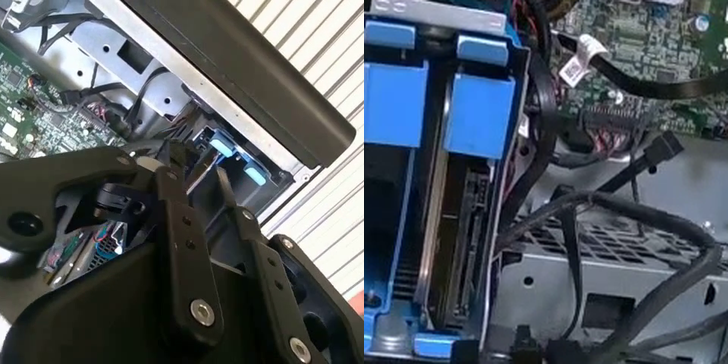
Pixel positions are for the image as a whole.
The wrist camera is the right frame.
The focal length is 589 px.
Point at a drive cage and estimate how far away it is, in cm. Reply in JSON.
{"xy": [422, 5], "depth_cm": 18.9}
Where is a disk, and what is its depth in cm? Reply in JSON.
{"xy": [462, 241], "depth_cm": 20.9}
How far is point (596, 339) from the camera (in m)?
0.269
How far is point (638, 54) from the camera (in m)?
0.335
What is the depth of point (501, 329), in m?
0.267
